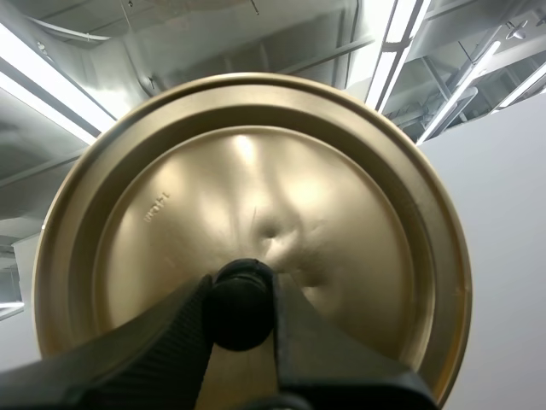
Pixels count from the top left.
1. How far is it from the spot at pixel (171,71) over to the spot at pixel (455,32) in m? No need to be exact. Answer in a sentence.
I get 2.1 meters.
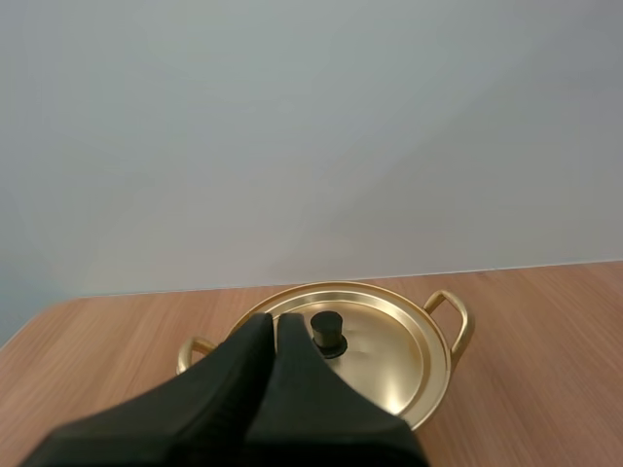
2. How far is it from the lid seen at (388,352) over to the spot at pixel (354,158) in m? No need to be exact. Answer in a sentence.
I get 0.2 meters.
